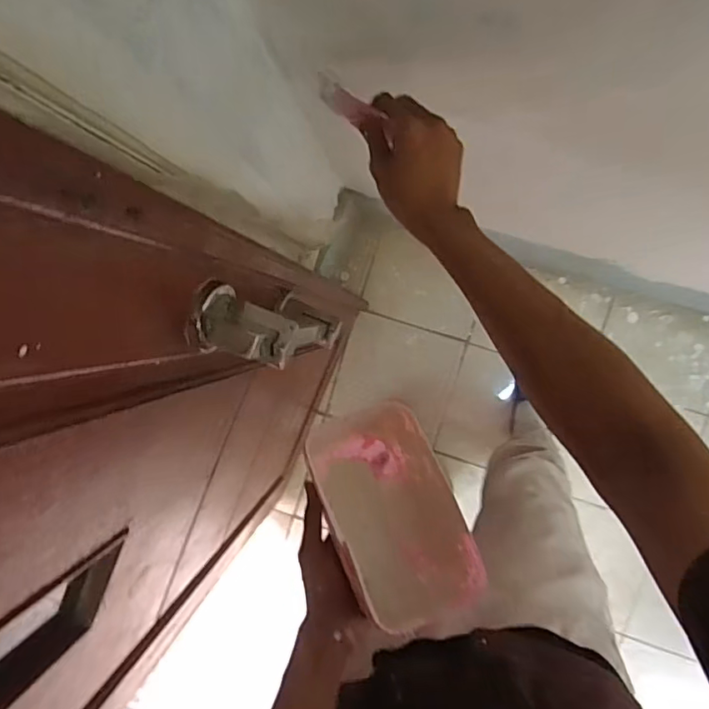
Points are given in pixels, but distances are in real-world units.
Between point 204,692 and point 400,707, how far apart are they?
150.2 centimetres

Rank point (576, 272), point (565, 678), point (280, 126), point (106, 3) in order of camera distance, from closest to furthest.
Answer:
point (106, 3)
point (565, 678)
point (280, 126)
point (576, 272)

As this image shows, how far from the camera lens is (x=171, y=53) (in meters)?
0.426

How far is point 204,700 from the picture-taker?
169.1 centimetres

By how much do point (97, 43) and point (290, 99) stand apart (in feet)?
1.358

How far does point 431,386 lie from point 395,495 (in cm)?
88.8

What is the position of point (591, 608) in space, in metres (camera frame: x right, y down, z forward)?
(0.262, 0.281, 0.621)

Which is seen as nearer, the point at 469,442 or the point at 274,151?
the point at 274,151

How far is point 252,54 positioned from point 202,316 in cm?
34.6

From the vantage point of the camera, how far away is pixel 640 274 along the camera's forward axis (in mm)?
1252

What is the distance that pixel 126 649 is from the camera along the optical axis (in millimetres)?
553

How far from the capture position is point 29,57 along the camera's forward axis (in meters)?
0.293

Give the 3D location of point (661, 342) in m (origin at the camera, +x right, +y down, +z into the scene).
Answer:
(0.740, -0.030, 1.370)

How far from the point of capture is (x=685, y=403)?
4.560 feet

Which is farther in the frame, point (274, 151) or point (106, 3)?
point (274, 151)

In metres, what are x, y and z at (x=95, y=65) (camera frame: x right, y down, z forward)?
(-0.164, -0.183, 0.342)

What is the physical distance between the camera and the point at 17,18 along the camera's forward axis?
278 millimetres

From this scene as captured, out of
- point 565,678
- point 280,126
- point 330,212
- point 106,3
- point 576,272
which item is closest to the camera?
point 106,3

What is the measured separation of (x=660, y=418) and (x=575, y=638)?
0.995 feet

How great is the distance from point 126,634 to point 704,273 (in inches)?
48.66

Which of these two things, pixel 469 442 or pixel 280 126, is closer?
pixel 280 126

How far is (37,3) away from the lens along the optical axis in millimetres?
285

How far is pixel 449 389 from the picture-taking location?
140.8cm
